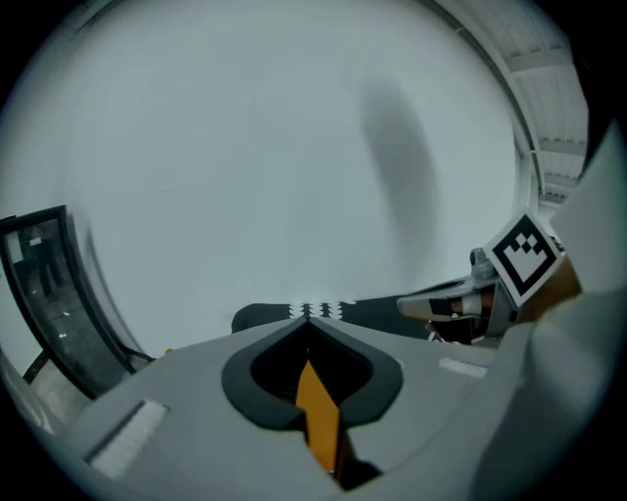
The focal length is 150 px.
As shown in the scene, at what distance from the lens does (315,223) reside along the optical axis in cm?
42.4

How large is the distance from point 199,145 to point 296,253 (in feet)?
1.382

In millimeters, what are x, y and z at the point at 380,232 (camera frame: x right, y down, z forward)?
(238, -65, 470)

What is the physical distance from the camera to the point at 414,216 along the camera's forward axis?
0.477 m

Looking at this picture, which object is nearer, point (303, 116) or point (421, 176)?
point (303, 116)

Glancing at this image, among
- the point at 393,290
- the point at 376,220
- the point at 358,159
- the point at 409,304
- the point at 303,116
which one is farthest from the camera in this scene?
the point at 393,290

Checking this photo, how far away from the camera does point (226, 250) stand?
0.404m

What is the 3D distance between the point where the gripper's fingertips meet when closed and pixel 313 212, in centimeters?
34.4

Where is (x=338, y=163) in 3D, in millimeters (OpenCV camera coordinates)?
(80, -248, 379)

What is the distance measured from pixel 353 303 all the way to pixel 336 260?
7.45 inches

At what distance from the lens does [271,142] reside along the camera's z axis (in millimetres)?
332

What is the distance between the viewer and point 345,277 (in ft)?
1.642

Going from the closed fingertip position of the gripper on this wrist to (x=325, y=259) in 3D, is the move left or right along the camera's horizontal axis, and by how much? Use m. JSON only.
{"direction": "right", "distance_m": 0.042}

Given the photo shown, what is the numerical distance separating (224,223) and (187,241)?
138mm

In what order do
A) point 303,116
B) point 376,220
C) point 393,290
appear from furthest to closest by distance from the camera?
point 393,290 > point 376,220 > point 303,116

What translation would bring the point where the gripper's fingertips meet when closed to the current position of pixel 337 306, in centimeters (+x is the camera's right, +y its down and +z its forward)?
(9.0, 14.5, 39.5)

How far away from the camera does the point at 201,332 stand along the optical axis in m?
0.480

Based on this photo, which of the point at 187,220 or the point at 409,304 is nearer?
the point at 409,304

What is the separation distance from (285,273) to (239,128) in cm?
43.8

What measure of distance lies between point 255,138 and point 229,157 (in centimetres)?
8.3

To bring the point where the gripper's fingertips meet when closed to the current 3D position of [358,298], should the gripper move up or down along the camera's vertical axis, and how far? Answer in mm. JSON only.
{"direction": "down", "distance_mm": 131}

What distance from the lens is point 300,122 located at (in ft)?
1.066

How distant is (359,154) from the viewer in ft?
1.238

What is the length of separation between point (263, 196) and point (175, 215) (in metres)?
0.273

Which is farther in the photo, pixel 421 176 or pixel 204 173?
pixel 421 176

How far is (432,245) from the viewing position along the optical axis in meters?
0.536

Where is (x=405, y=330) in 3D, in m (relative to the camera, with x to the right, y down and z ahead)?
(0.416, 0.346, 0.538)
